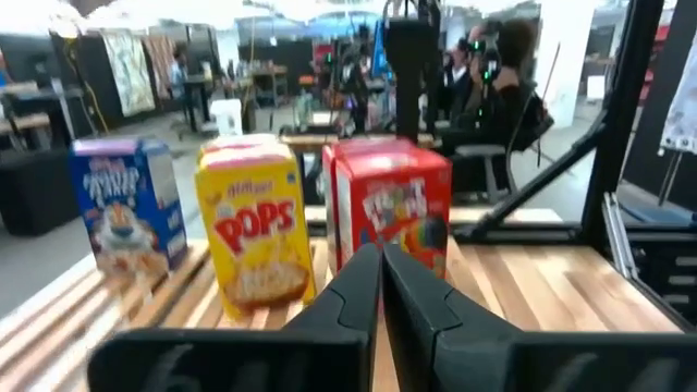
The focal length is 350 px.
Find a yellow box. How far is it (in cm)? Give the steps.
Pixel: (256, 228)
Endpoints: (206, 232), (303, 216)
Size in pixels = sqrt((303 - 206)^2 + (232 - 216)^2) = 98 px
Actual size ≈ 7.1 cm
Depth = focal length * actual size / size in pixels = 350 * 7.1 / 98 = 25.4 cm
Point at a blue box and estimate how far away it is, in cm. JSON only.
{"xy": [124, 212], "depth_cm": 32.3}
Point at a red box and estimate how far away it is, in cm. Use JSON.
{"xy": [388, 212], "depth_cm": 23.8}
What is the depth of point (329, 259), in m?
0.335
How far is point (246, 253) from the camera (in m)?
0.267
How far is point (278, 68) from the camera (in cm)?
520.7
